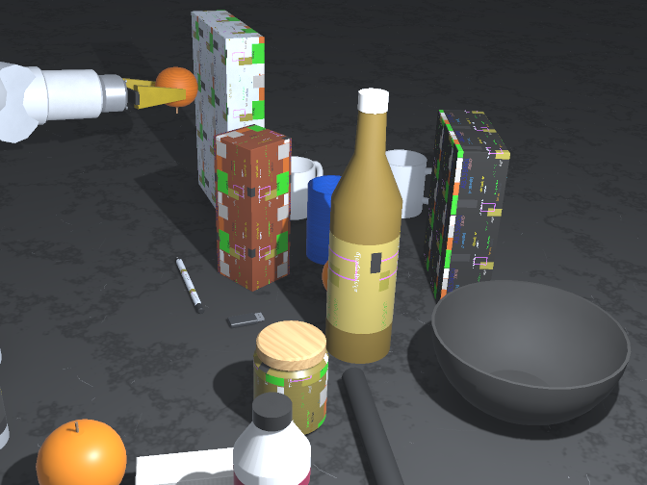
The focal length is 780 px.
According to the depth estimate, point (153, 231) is 45.2 inches from the camera.
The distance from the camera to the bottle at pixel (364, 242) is 31.7 inches.
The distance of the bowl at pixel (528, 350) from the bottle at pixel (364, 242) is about 9.3 inches.
